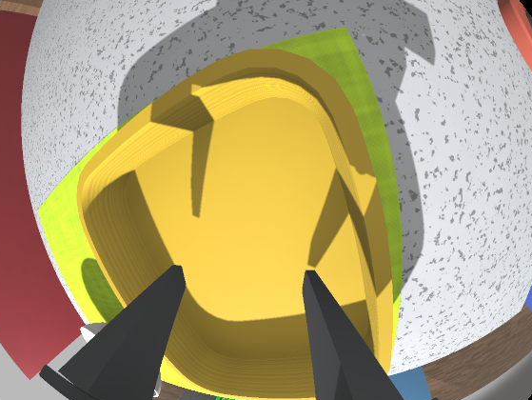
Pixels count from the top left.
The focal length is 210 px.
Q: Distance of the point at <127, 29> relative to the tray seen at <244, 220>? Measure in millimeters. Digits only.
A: 180
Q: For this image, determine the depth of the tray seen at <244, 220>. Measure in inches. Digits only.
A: 4.3
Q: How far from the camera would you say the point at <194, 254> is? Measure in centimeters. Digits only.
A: 12.3
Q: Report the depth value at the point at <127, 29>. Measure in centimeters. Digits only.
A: 9.9
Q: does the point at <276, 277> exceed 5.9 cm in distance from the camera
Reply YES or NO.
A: YES
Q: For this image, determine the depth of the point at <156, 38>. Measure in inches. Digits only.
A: 3.8
